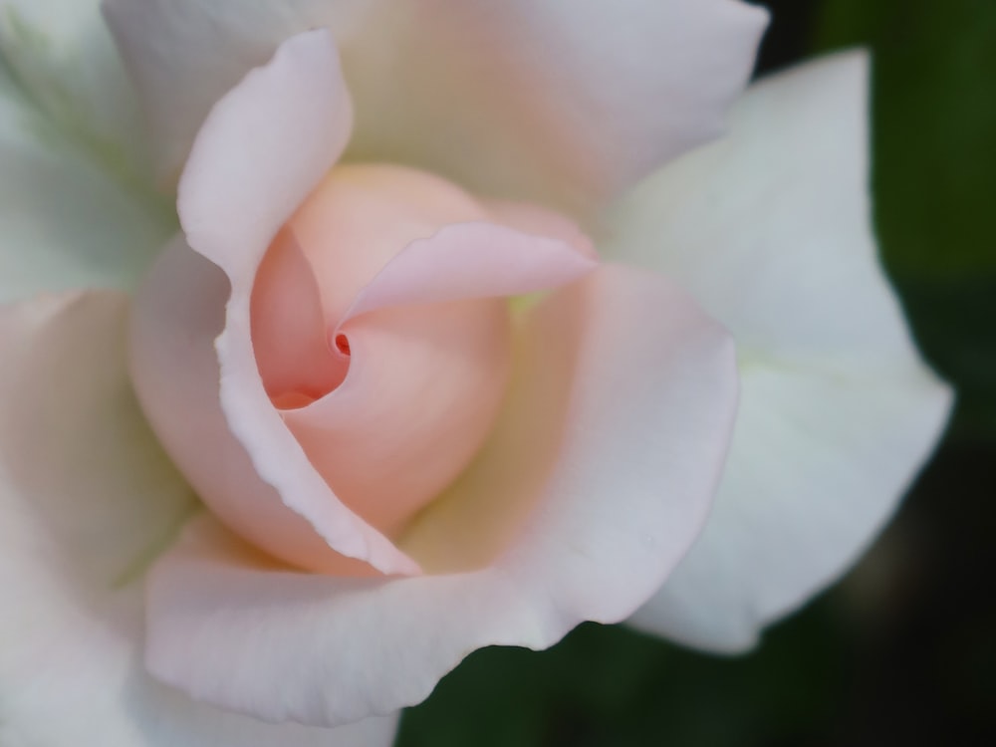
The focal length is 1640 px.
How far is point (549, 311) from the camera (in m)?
0.13
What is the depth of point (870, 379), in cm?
14.2
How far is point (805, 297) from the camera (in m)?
0.14
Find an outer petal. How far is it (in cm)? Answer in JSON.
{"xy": [791, 352], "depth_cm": 14.0}
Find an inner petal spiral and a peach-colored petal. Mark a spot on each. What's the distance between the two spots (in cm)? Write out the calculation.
Inner petal spiral: pixel (382, 357), depth ≈ 11.4 cm
Peach-colored petal: pixel (557, 555), depth ≈ 11.4 cm
Offset across the image ≈ 1.8 cm
Depth offset = 11.4 - 11.4 = 0.0 cm
Straight-line distance = sqrt(offset across the image^2 + depth offset^2) = sqrt(1.8^2 + 0.0^2) = 1.8 cm
